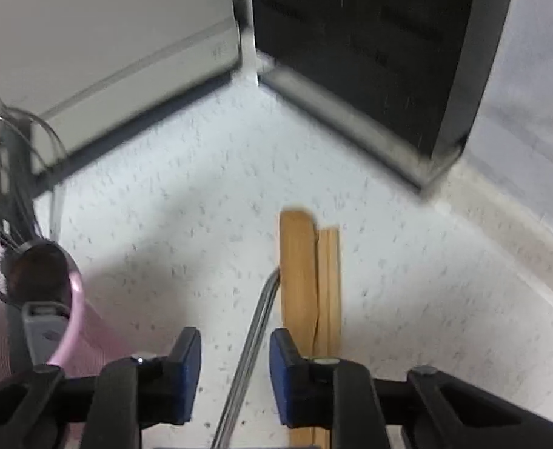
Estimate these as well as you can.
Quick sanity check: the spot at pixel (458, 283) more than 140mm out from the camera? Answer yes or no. yes
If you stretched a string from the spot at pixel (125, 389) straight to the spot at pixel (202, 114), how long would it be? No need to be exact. 34cm
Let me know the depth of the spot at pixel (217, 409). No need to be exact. 24cm
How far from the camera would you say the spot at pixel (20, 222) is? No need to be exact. 19cm
